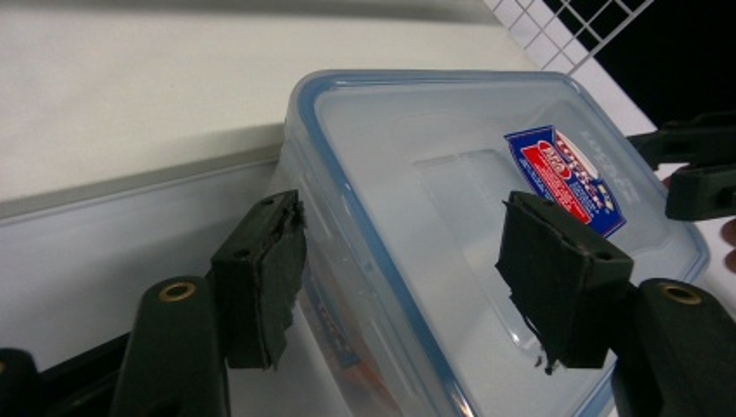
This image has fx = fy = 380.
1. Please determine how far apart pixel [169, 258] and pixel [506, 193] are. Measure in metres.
approximately 0.119 metres
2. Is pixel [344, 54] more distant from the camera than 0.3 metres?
no
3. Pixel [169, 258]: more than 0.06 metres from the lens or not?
yes
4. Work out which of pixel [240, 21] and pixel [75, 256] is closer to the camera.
pixel [75, 256]
